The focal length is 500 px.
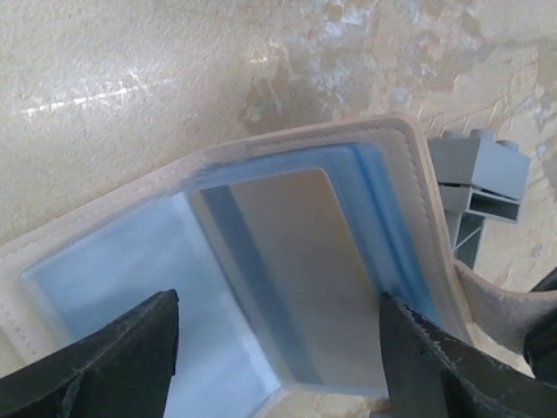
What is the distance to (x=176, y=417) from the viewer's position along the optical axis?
6.94 inches

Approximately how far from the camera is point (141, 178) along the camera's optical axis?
0.167 metres

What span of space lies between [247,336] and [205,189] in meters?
0.059

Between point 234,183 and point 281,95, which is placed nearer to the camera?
point 234,183

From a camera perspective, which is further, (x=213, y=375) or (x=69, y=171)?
(x=213, y=375)

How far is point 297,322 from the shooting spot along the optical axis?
0.168 m

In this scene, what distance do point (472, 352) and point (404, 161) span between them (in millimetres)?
45

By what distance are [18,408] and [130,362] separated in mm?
38

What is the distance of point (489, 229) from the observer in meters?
0.242

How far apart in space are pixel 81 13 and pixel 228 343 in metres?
0.119

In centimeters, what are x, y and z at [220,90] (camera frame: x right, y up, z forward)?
(-2.0, 4.1, 17.7)

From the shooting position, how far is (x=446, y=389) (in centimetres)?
8.1

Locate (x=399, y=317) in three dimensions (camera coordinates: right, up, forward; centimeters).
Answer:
(3.0, -2.7, 12.1)

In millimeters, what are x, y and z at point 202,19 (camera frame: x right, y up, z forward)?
(-26, 64, 172)

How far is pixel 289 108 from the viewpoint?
18.8 centimetres

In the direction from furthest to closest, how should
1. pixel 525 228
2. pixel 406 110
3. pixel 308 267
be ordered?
pixel 525 228 > pixel 406 110 > pixel 308 267

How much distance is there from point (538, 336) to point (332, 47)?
0.132 metres

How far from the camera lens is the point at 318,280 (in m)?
0.152

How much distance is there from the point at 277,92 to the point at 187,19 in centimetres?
4.0

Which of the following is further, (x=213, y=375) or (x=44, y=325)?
(x=213, y=375)

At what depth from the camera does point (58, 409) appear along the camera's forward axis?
7.5 cm

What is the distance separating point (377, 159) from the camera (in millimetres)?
119

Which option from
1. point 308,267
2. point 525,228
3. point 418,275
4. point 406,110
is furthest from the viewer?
point 525,228
